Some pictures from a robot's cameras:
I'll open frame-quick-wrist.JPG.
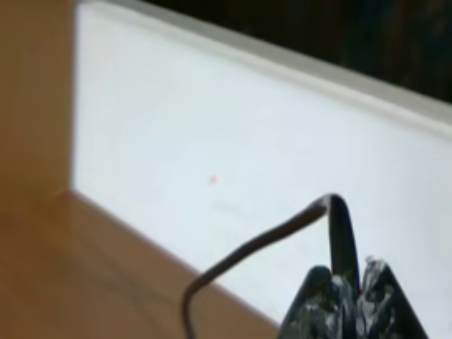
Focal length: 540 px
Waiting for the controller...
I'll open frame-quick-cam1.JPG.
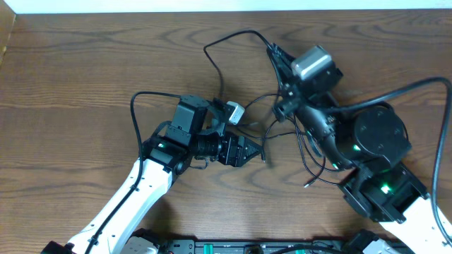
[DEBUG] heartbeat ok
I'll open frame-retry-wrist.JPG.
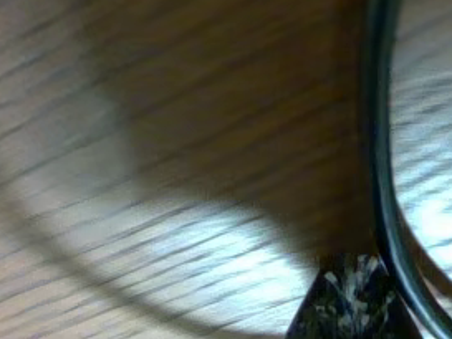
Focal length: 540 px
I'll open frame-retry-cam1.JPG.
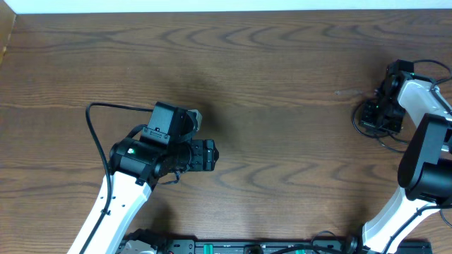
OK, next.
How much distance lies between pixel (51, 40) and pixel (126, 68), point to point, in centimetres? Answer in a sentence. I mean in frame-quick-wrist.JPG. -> The estimated distance from pixel (126, 68) to pixel (51, 40) is 14.9 centimetres.
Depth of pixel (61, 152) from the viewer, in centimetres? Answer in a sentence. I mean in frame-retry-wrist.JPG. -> The distance from the camera to pixel (61, 152) is 9.0 centimetres.
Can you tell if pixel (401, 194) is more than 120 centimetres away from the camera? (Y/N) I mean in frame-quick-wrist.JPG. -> N
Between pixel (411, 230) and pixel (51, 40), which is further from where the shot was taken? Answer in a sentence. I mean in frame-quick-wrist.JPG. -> Ranking pixel (51, 40) and pixel (411, 230) by depth, the farther comes out as pixel (51, 40).
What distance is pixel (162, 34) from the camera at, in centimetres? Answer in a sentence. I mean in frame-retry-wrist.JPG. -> The distance between the lens and pixel (162, 34) is 7.6 centimetres.
